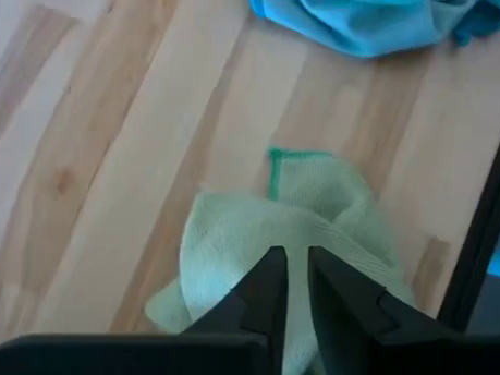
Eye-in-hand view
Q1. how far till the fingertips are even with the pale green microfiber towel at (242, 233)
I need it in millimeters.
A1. around 91 mm

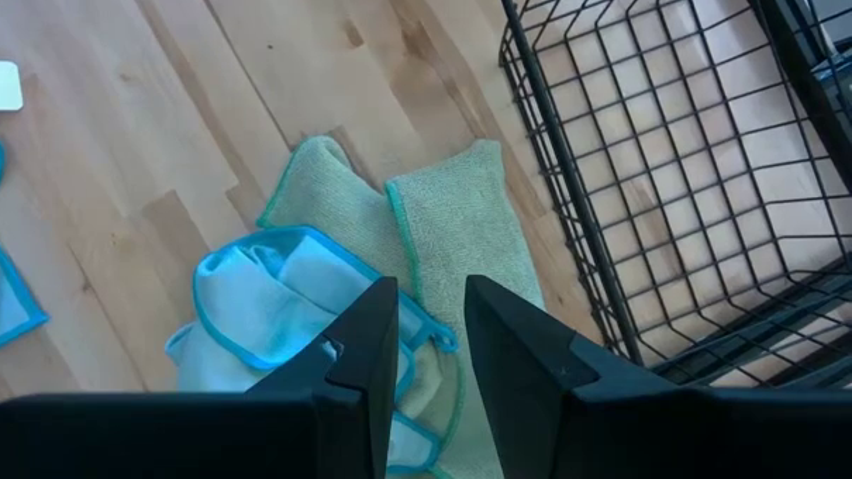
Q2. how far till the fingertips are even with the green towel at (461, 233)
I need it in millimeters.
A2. around 170 mm

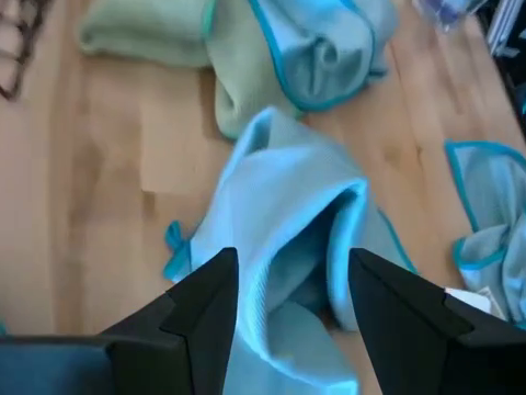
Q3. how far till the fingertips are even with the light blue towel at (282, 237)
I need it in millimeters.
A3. around 53 mm

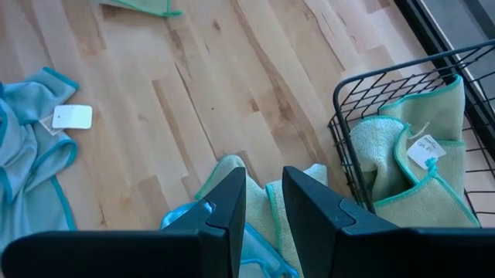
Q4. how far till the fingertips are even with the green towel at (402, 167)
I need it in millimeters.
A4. around 160 mm

